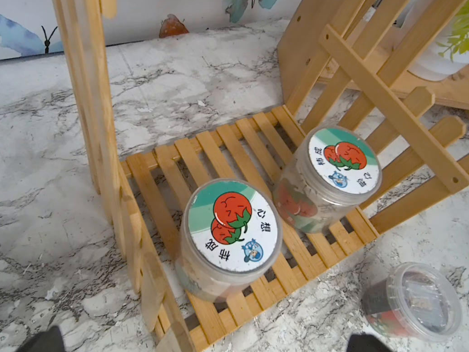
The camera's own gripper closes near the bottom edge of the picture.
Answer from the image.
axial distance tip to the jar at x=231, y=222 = 14.2 centimetres
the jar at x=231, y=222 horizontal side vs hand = Right
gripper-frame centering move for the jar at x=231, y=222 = Right: 2.3 centimetres, down: 5.7 centimetres
